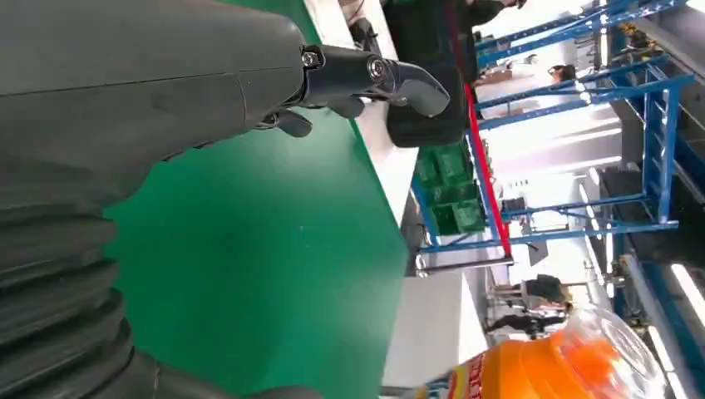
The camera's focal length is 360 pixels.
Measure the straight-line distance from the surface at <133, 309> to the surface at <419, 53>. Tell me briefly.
Roughly 166 cm.
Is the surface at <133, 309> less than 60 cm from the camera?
yep
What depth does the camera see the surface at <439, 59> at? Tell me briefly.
165 cm or so.
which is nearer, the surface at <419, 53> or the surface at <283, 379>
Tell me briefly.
The surface at <283, 379>, by the look of it.
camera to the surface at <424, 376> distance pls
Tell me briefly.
141 cm.
